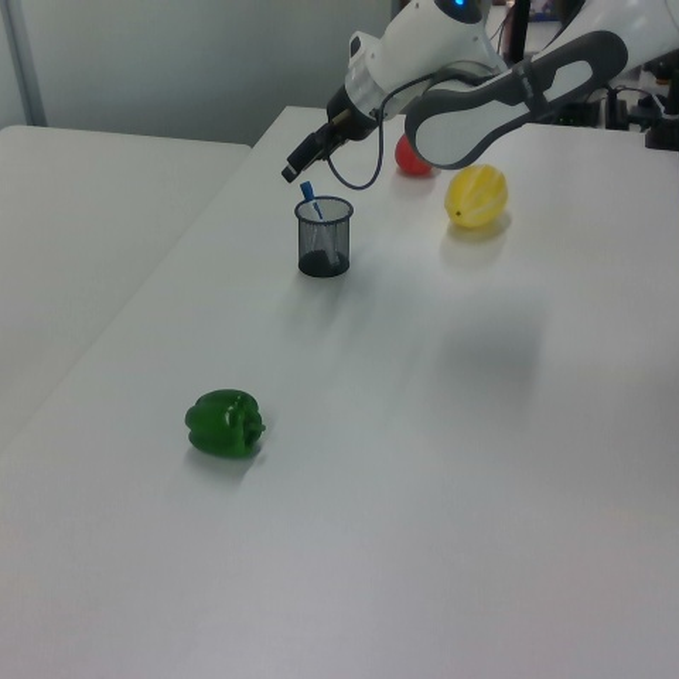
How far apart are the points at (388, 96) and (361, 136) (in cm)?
8.9
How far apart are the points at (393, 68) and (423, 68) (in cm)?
3.8
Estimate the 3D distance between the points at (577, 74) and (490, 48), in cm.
15.6
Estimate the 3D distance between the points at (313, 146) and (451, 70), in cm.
21.4
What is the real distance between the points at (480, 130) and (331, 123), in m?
0.246
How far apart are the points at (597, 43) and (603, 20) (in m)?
0.025
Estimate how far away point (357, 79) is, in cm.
112.3
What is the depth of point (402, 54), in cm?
105.9
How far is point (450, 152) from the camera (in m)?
1.024
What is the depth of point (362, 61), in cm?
111.6
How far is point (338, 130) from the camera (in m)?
1.185
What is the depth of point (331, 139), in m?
1.198
